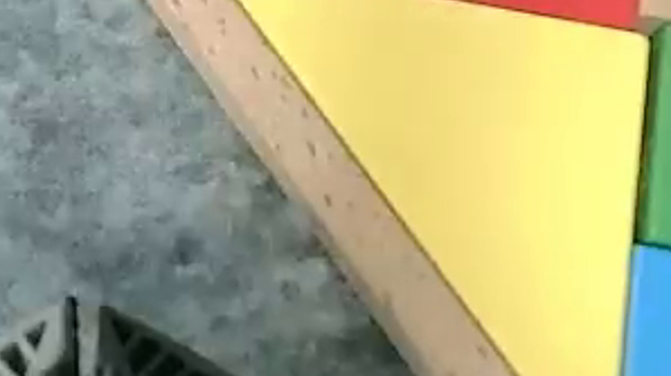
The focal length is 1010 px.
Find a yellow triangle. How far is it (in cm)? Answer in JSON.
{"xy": [491, 120], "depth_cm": 15.4}
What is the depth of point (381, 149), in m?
0.15
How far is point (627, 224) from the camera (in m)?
0.15
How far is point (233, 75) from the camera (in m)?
0.16
